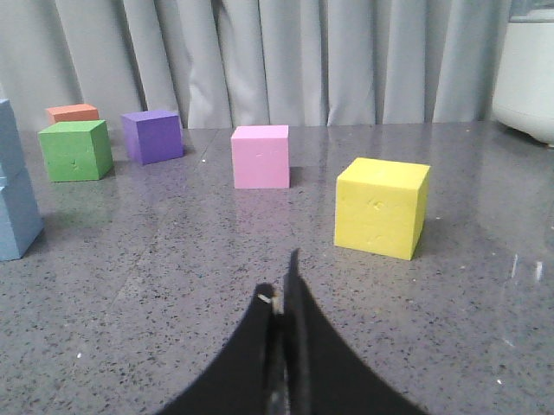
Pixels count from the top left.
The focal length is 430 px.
Input: Looking at the yellow cube, how wide is it?
[1] 0.185 metres
[2] 0.297 metres
[3] 0.071 metres
[4] 0.115 metres
Output: 3
Input: What's the camera depth reading for the yellow cube?
[1] 0.324 metres
[2] 0.468 metres
Output: 1
